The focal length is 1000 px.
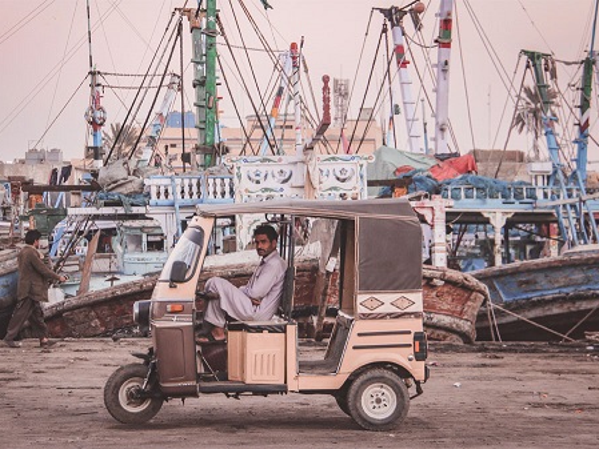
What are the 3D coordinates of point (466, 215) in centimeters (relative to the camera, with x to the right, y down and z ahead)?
(433, -24, 2603)

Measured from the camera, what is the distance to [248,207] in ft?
26.0

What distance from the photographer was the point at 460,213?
2522 cm

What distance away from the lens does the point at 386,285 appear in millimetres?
8085

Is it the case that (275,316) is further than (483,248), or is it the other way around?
(483,248)

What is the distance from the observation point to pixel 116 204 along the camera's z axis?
23160mm

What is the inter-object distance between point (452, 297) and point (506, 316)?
4439 mm

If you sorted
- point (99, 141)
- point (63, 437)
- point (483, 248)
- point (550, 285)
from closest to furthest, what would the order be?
point (63, 437), point (550, 285), point (99, 141), point (483, 248)

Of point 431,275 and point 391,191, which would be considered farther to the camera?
point 391,191

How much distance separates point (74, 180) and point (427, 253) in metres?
36.3

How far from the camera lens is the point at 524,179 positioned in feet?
149

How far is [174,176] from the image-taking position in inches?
865

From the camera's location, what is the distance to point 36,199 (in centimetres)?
2441

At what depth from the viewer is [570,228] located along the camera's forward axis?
81.6 feet

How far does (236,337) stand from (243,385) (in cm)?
38

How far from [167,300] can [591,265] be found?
504 inches

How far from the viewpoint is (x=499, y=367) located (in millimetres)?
12471

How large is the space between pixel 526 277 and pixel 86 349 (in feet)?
30.0

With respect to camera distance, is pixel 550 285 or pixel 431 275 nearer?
pixel 431 275

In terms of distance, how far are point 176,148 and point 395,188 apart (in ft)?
163

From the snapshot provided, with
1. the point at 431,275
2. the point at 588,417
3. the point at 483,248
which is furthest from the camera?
the point at 483,248

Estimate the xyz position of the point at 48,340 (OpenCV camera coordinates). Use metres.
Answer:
(-3.59, 1.66, 14.15)

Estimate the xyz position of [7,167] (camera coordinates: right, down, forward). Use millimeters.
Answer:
(-17447, -3428, 58917)
